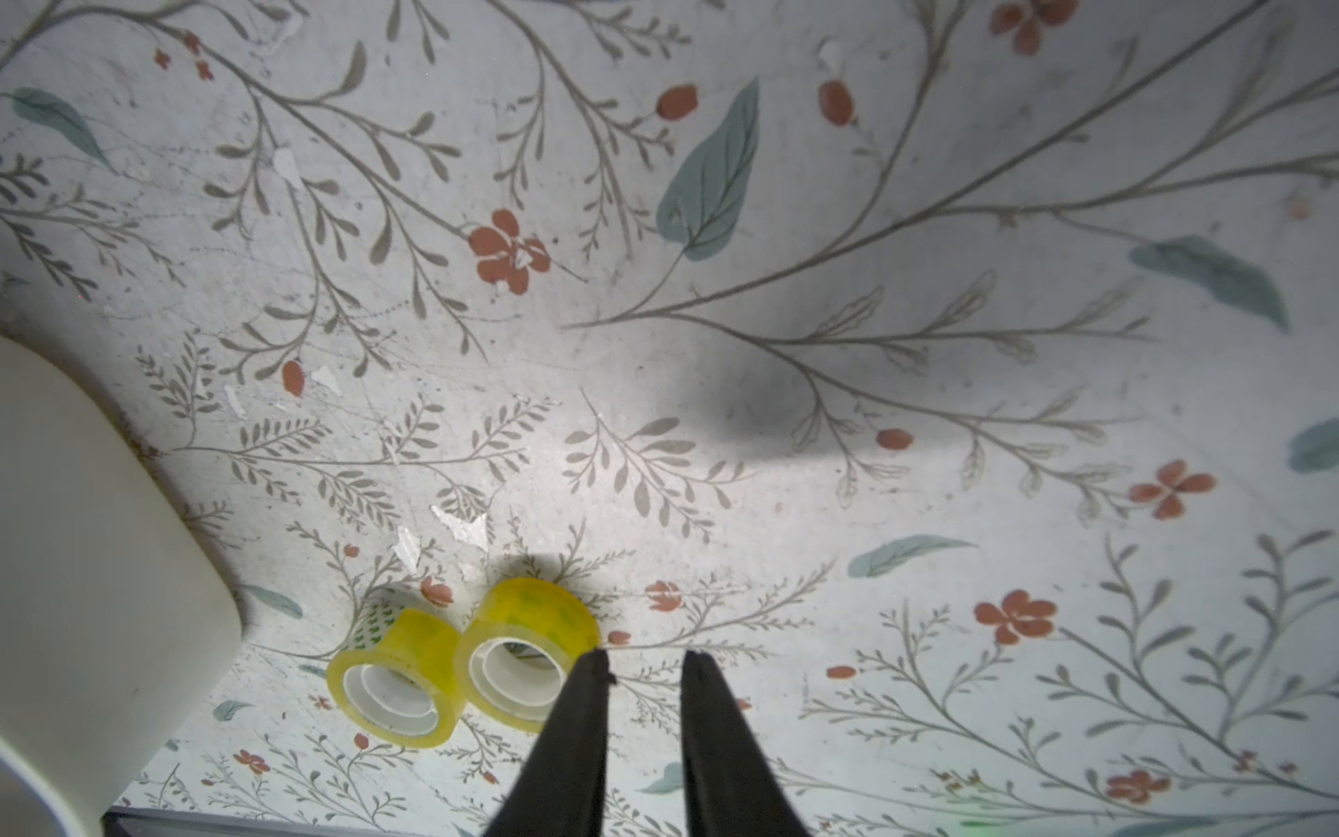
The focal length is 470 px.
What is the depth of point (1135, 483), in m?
0.111
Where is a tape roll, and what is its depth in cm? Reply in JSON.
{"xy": [532, 629], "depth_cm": 14.4}
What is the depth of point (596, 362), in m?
0.122
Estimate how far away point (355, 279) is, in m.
0.123
